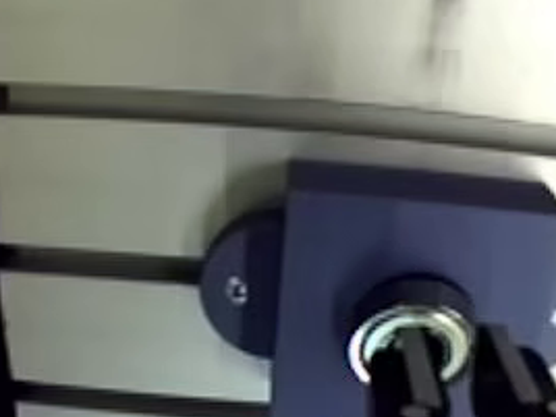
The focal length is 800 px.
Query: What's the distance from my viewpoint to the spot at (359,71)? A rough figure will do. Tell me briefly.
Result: About 211 millimeters.
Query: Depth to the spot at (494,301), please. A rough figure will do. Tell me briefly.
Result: Roughly 208 millimeters.
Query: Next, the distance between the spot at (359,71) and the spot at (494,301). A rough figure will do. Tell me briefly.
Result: About 72 millimeters, straight-line.
